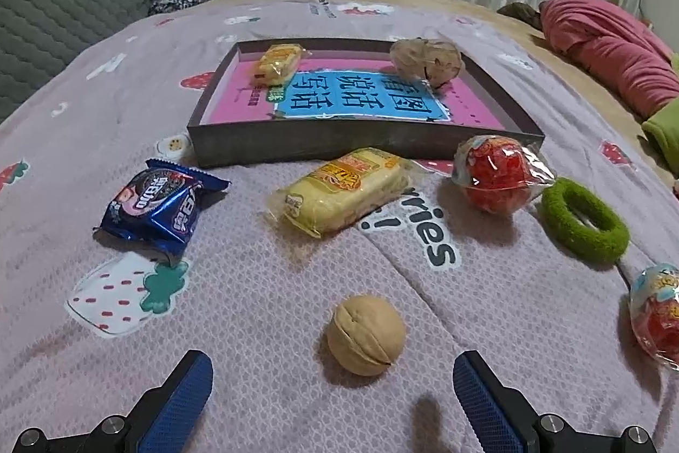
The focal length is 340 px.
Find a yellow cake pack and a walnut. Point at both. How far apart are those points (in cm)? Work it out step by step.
Yellow cake pack: pixel (341, 198), depth ≈ 18.2 cm
Walnut: pixel (366, 341), depth ≈ 12.9 cm
Gap in the image plane ≈ 6.7 cm
Depth gap = 18.2 - 12.9 = 5.3 cm
Straight-line distance = √(gap in the image plane² + depth gap²) = √(6.7² + 5.3²) = 8.5 cm
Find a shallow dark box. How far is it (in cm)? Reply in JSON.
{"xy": [363, 138], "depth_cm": 24.0}
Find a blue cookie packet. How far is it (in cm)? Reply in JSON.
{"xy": [160, 211], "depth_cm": 16.9}
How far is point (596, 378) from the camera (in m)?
0.129
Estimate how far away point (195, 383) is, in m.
0.100
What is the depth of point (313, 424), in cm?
12.3
